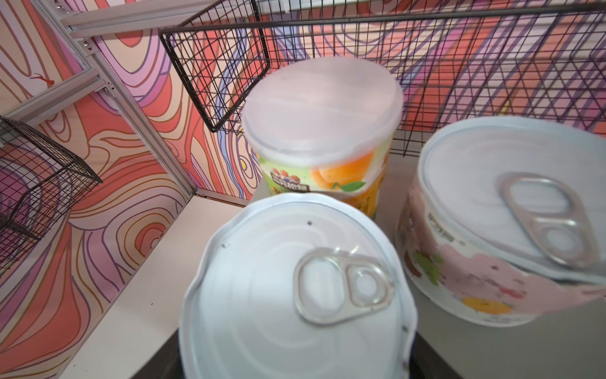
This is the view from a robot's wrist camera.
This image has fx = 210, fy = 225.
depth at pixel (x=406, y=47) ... 27.3 cm.
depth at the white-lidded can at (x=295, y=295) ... 7.2 cm.
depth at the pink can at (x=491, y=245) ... 7.1 cm.
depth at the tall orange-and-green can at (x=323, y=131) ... 8.6 cm.
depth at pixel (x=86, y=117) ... 48.1 cm.
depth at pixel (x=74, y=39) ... 42.4 cm.
